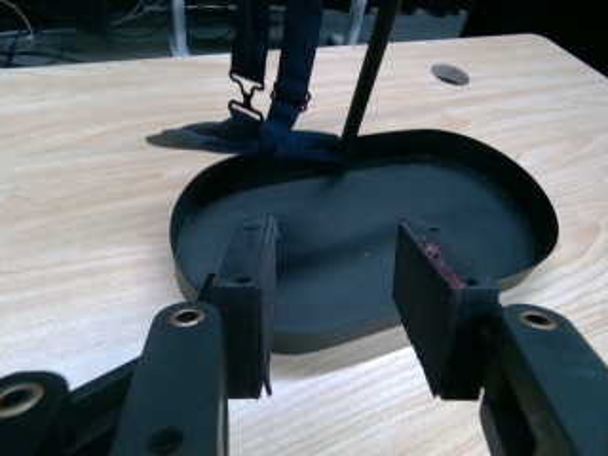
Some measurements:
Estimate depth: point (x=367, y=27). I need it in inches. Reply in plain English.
From where the picture was taken, point (x=367, y=27) is about 82.9 inches away.

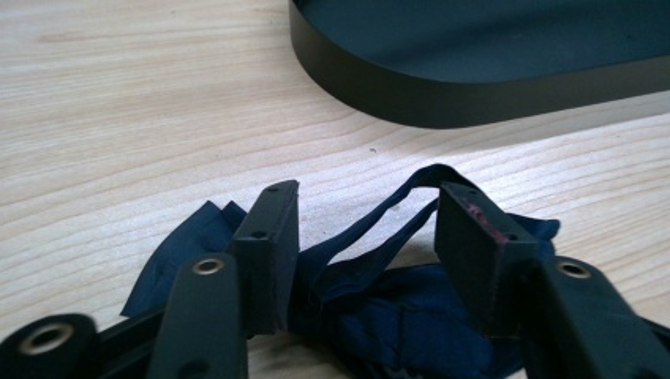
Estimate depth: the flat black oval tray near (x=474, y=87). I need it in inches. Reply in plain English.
From where the picture was taken, the flat black oval tray near (x=474, y=87) is about 5.7 inches away.

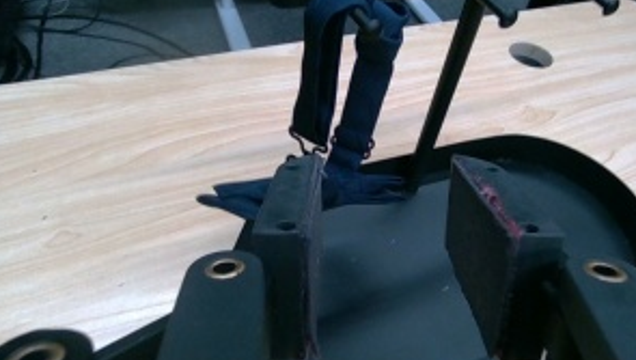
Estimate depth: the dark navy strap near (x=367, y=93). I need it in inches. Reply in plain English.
From where the picture was taken, the dark navy strap near (x=367, y=93) is about 8.3 inches away.

